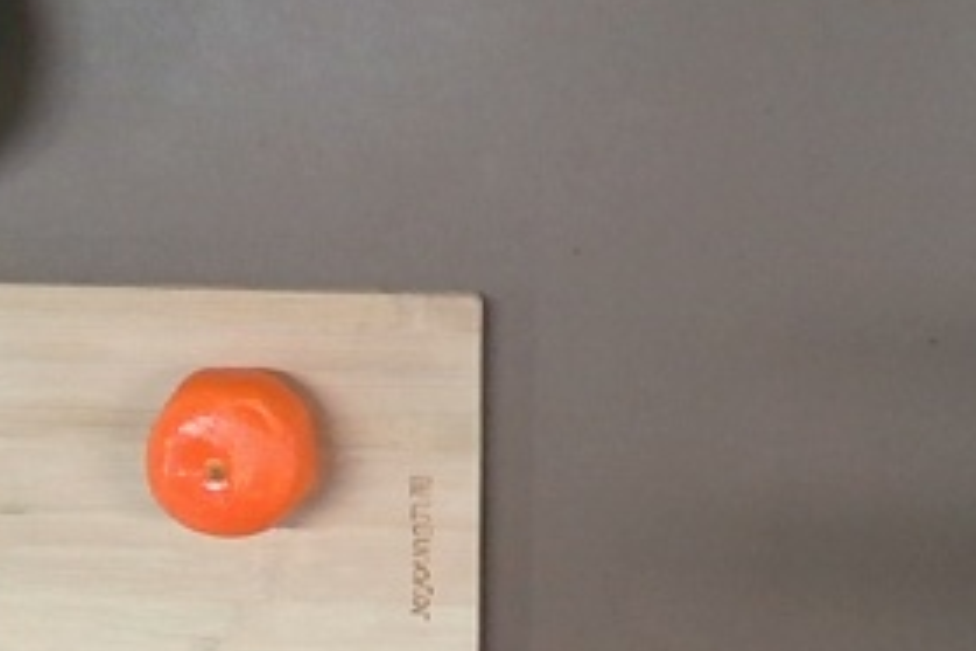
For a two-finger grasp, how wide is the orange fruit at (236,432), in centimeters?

7.2

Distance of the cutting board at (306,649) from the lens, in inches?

25.5

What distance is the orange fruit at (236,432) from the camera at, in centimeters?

57.3

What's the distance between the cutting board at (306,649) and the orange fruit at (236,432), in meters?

0.131

